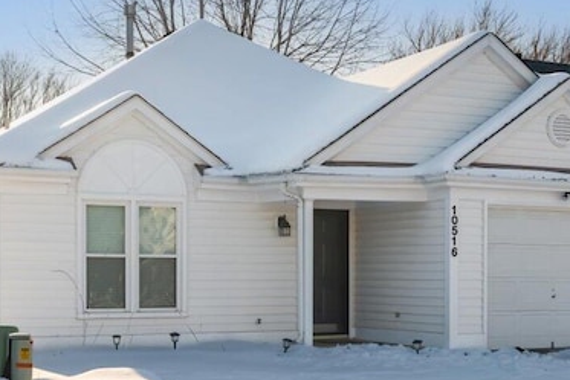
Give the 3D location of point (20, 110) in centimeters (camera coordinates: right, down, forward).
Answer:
(-1232, -369, 4525)

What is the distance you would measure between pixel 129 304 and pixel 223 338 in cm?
156

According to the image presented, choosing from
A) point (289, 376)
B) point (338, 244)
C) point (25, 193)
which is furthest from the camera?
point (338, 244)

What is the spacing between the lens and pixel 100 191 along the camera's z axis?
1399 cm

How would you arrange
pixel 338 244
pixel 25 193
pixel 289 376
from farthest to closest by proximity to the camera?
pixel 338 244 → pixel 25 193 → pixel 289 376

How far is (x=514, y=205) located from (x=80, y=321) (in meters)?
6.82

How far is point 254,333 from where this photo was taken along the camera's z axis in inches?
587

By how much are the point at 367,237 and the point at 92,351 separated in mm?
5080

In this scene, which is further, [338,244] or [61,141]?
[338,244]

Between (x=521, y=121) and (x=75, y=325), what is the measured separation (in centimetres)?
749

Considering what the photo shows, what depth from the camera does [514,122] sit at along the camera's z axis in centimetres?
1506

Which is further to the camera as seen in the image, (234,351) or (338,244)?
(338,244)

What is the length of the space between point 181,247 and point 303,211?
6.31ft

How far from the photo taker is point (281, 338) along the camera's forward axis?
15.0 metres

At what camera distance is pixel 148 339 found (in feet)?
46.6

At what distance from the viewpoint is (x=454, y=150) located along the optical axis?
1476 centimetres

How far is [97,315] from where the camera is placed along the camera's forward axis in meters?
13.9

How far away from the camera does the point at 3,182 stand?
13.3 meters

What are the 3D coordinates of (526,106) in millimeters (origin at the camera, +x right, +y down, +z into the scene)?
(3783, -1315, 15168)

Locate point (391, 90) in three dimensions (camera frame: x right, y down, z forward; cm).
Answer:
(168, -156, 1521)

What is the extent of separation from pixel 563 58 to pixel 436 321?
1450 inches

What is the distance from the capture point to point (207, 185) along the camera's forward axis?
47.9 feet

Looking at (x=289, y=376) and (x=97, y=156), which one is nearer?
(x=289, y=376)
